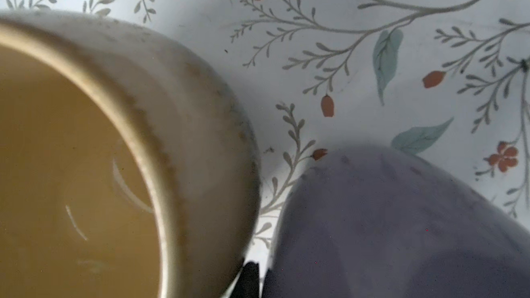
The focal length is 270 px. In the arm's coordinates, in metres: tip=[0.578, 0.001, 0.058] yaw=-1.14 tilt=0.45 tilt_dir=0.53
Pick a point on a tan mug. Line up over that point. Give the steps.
Tan mug: pixel (133, 150)
Spot straight below the gripper: (279, 276)
Error right in the picture ≈ -0.023 m
Error up in the picture ≈ 0.047 m
Picture right, in the arm's axes = (cos(yaw), sin(yaw)) = (cos(-1.14), sin(-1.14)) = (0.418, -0.909)
Picture up, in the arm's axes = (-sin(yaw), cos(yaw)) = (0.909, 0.418)
Move = error right · picture right + error up · picture up = -0.023 · (0.418, -0.909) + 0.047 · (0.909, 0.418) = (0.033, 0.041) m
Target = tip + move = (0.578, 0.001) + (0.033, 0.041) = (0.611, 0.042) m
Length of the move = √(0.033² + 0.041²) = 0.053 m
Lined up before the move (within 0.02 m)? 0.053 ≥ 0.02, so no
